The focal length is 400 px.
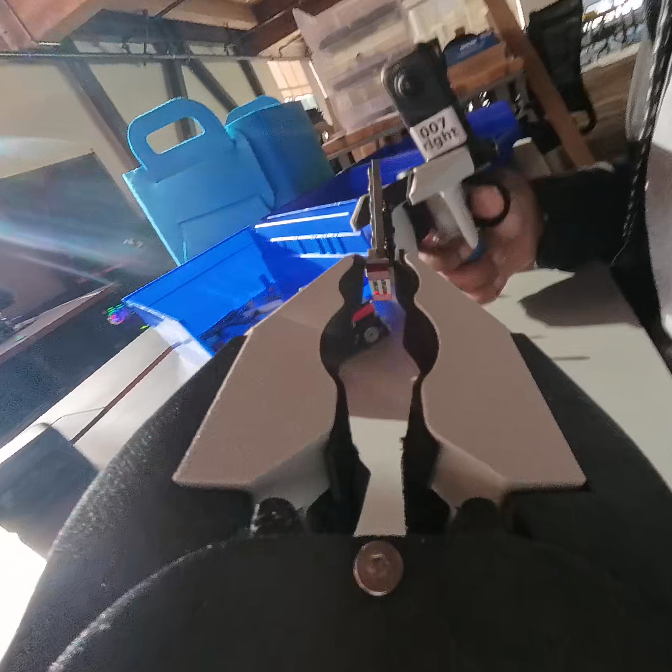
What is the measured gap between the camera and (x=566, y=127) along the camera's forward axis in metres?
1.556

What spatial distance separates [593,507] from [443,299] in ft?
0.192

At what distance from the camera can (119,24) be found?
495.9 cm

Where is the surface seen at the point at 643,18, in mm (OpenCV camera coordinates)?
(194, -200, 212)

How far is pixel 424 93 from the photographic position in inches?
11.28

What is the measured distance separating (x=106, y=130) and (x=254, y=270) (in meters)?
5.312

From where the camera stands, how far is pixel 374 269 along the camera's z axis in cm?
13.6

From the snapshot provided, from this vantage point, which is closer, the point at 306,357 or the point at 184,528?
the point at 184,528

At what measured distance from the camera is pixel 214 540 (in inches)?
2.44

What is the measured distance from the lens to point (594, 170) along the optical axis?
27.4 centimetres

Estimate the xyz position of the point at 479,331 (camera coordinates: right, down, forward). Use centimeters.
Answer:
(3.5, -0.2, 9.3)

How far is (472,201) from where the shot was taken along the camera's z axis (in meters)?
0.243

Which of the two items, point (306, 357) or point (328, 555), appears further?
point (306, 357)

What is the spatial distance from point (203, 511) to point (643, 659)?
58 mm

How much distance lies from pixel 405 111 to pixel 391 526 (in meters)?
0.295

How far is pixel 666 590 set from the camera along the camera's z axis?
50 mm

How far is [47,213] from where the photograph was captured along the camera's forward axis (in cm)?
396.8

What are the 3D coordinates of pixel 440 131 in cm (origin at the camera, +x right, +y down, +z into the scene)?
(8.7, -16.9, 30.3)

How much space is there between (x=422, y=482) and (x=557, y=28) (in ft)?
8.104

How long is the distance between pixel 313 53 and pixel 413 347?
6.379ft
